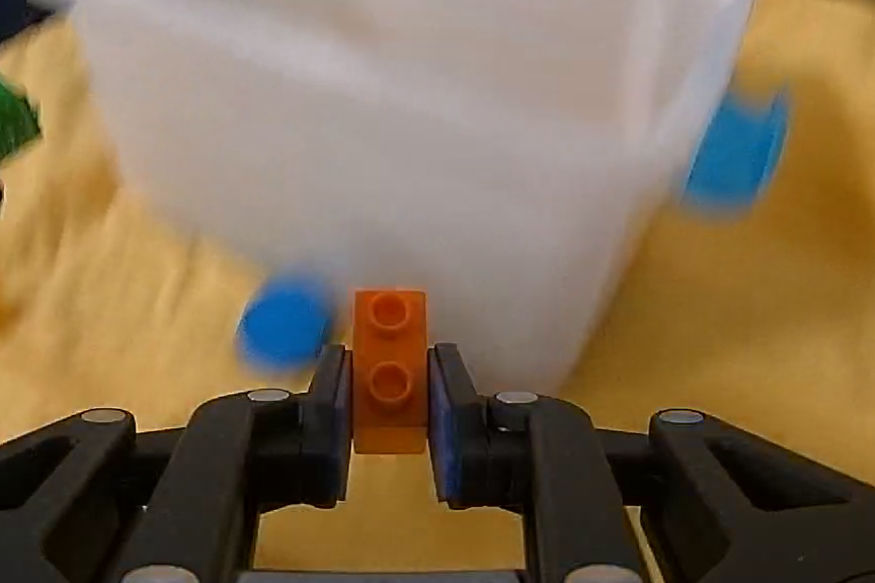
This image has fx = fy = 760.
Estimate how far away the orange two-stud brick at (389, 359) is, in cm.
13.3
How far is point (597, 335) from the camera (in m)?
0.318
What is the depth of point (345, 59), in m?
0.220
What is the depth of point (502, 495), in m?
0.092
